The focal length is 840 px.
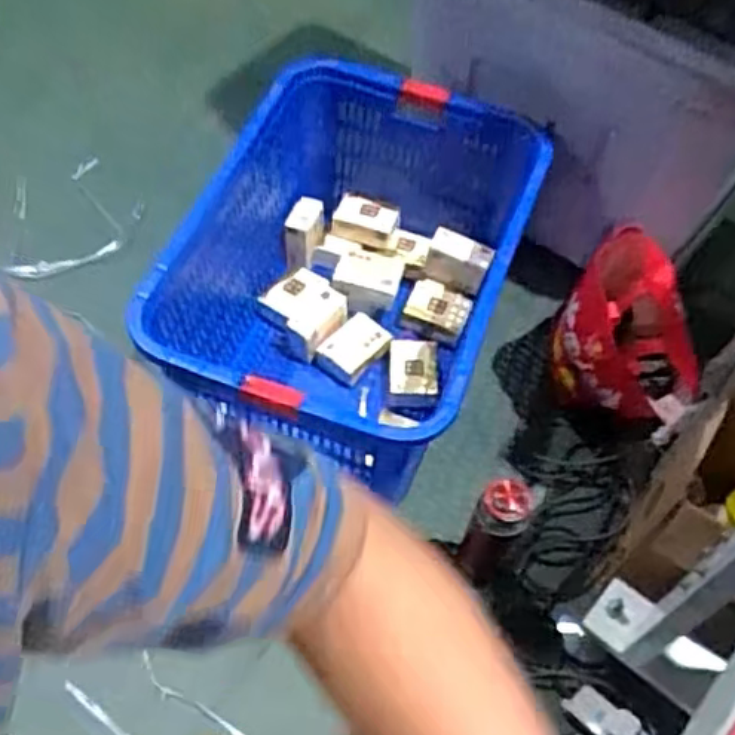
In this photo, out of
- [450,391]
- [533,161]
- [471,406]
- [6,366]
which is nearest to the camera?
[6,366]

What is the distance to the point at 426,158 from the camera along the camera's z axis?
1.614 meters

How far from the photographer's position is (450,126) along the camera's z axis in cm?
151.8

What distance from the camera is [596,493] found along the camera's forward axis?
1.438 m

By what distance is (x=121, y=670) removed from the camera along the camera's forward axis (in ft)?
3.992

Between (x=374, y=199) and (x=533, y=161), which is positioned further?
(x=374, y=199)

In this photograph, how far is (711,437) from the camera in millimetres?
1267

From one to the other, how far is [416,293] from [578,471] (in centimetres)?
48.8

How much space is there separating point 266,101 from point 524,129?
0.427 meters

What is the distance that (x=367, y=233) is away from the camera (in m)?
1.676

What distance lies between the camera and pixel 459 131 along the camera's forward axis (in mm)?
1520

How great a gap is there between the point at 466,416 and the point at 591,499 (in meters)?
0.326

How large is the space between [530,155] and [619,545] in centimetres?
66.1

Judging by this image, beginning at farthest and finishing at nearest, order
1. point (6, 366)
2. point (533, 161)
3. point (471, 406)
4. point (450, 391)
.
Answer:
1. point (471, 406)
2. point (533, 161)
3. point (450, 391)
4. point (6, 366)

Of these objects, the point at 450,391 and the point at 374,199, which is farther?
the point at 374,199

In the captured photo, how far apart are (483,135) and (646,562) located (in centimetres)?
76.3

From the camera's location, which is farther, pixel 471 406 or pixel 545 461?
pixel 471 406

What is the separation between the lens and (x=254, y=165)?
4.988 ft

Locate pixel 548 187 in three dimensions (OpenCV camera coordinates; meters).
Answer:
(0.353, -0.346, 1.676)

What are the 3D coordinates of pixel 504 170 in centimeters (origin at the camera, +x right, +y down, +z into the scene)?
(23.8, -34.1, 150.0)

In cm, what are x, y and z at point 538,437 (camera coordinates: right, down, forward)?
(31.5, 13.1, 154.6)

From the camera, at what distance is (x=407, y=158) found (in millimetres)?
1638

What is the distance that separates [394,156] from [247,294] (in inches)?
15.45
